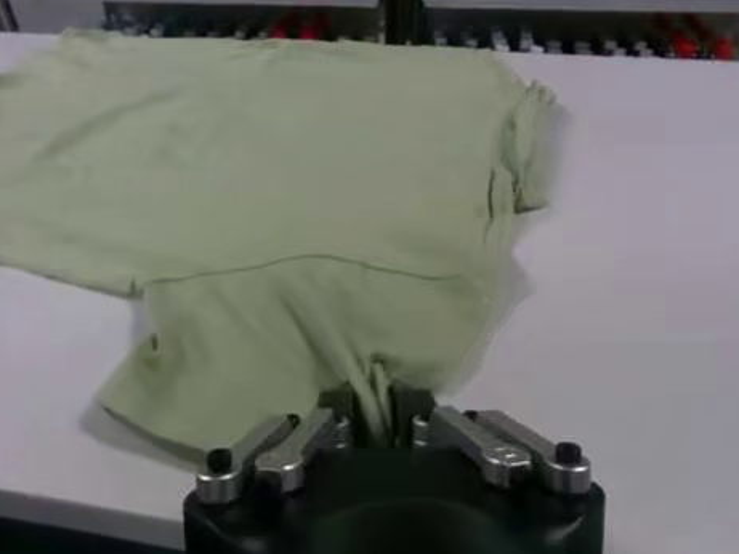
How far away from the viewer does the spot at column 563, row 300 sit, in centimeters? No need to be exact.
33
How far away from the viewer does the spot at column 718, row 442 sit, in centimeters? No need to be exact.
26
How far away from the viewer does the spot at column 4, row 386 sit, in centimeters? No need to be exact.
29
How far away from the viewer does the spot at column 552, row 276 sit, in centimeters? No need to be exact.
35
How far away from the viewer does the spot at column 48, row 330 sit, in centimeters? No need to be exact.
32
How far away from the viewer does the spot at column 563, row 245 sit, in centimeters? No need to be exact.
37
